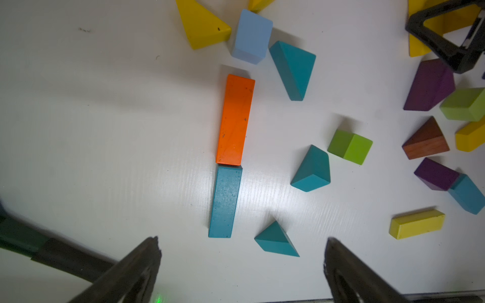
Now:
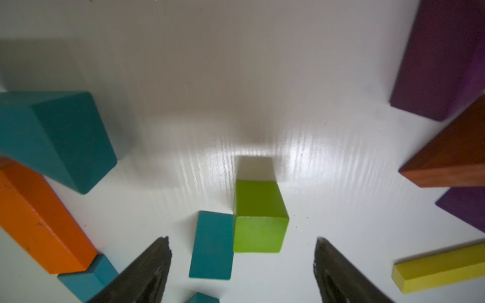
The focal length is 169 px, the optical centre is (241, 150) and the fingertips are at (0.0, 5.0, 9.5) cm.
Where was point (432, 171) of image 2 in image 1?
[417, 144]
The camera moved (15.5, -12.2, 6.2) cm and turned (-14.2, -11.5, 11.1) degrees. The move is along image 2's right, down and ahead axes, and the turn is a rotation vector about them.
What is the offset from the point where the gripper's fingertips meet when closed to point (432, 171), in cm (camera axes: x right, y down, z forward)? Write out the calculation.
Match in image 1: (417, 144)
Lens distortion: small
With the camera's turn undone = (417, 144) rotated by (14.2, 11.5, -11.1) degrees = (517, 39)
Parallax in y = 39 − 171 = -132 px
Pixels from centre = 39 − 150 = -111 px
Depth = (focal length × move down − pixels from centre × move ahead) ÷ parallax = (169 × (-12.2) − (-111) × 6.2) ÷ (-132) = (-2061.8 − (-688.2)) ÷ (-132) = -1373.6 ÷ (-132) = 10.4 cm
Right of the camera = (x − centre x) × depth ÷ focal length = (432 − 241) × 10.4 ÷ 169 = 11.8 cm
Down from the camera = (y − centre y) × depth ÷ focal length = (171 − 150) × 10.4 ÷ 169 = 1.3 cm
Offset = (right, down, depth) − fingertips = (11.8, 1.3, 10.4) − (0.0, 5.0, 9.5) = (11.8, -3.7, 0.9) cm
Would the fingertips close on that exact spot? no
